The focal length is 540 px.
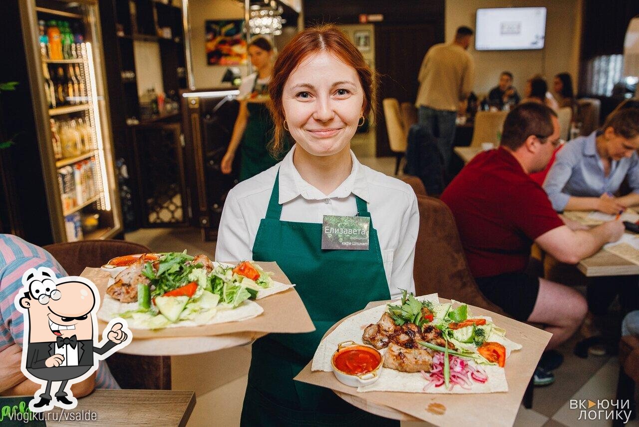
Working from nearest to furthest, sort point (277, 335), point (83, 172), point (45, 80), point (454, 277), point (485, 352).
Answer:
point (485, 352) → point (277, 335) → point (454, 277) → point (45, 80) → point (83, 172)

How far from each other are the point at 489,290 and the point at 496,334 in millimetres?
1410

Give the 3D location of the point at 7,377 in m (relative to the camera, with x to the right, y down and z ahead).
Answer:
(-0.66, 0.35, 1.15)

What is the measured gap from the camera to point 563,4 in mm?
9742

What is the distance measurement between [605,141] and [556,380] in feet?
4.38

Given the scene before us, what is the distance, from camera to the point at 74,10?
386 cm

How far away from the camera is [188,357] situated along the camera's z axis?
122 inches

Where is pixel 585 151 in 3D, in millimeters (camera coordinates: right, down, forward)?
(1529, -358, 3107)

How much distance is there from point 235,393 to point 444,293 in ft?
3.85

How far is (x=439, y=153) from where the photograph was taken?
490 cm

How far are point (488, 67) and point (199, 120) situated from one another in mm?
6829

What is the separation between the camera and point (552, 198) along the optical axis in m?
3.04

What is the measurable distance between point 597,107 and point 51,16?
603 centimetres

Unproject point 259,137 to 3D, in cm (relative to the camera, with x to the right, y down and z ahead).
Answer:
(-47, -59, 424)

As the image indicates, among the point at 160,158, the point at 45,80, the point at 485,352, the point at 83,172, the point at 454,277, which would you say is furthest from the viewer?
the point at 160,158

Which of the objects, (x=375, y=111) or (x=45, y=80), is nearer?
(x=375, y=111)

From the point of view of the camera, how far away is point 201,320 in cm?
90

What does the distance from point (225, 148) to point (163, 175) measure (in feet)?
2.64

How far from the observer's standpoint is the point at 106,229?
4.51 metres

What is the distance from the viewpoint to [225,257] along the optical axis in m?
1.36

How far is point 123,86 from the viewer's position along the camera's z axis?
5.14 m

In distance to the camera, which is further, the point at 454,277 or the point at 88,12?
the point at 88,12

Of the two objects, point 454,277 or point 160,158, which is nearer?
point 454,277
